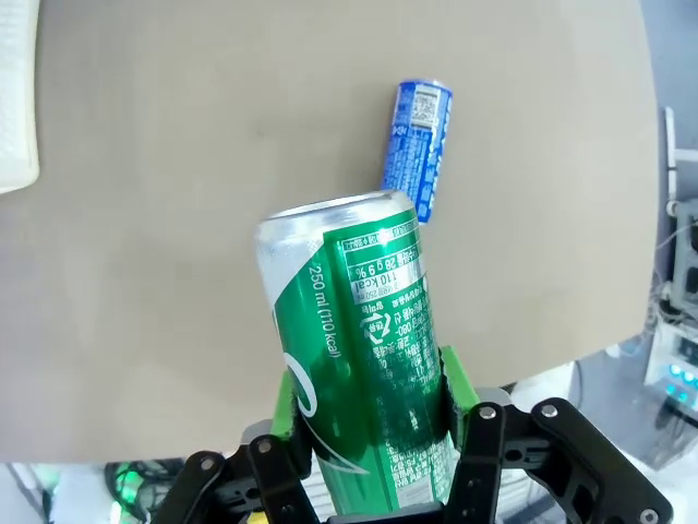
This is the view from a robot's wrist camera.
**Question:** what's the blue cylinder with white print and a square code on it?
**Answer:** It's a blue drink can.

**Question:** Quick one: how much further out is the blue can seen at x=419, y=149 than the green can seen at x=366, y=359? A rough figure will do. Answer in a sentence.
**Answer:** The additional distance from the camera to the blue can seen at x=419, y=149, beyond the green can seen at x=366, y=359, is 23 centimeters.

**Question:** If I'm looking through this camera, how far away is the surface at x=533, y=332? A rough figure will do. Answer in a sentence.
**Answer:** The depth of the surface at x=533, y=332 is 50 centimeters.

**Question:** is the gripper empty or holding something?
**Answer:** holding something

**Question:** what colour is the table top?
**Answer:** The table top is beige.

